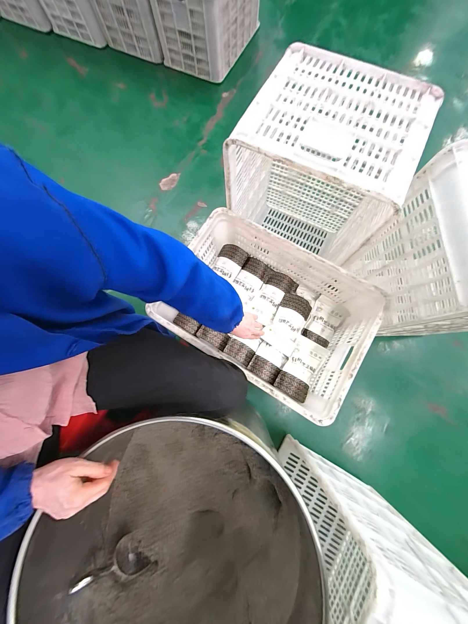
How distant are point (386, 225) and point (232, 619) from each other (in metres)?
0.96

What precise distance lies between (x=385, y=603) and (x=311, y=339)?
61.1cm

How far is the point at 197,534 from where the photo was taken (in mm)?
575

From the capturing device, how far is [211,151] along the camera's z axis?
1184 mm

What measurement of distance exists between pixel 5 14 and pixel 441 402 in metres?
3.40

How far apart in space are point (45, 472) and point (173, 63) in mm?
2065

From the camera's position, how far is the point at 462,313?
0.45m

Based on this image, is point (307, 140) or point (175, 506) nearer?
point (307, 140)

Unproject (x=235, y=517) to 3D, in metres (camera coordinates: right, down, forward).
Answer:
(0.003, 0.537, 0.561)

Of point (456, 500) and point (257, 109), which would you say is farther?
point (456, 500)

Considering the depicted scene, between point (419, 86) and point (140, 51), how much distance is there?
1744mm

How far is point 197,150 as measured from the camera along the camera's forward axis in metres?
1.20

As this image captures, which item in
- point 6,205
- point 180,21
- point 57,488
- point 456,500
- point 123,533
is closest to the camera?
point 6,205

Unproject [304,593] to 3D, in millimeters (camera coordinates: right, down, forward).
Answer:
(137, 547, 417)

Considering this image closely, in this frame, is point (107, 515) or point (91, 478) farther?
point (107, 515)

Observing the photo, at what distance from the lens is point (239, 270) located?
0.85 metres

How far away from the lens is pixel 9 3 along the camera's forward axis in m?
1.38

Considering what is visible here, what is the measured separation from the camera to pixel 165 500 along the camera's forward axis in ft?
2.02

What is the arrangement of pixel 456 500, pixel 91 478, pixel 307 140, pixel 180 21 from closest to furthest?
pixel 91 478 → pixel 307 140 → pixel 456 500 → pixel 180 21

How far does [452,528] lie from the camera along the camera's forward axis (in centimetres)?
88.1

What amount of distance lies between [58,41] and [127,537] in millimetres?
2653

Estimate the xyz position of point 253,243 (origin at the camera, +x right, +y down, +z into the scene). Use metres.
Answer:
(0.069, -0.247, 0.776)

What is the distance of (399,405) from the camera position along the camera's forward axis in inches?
36.17
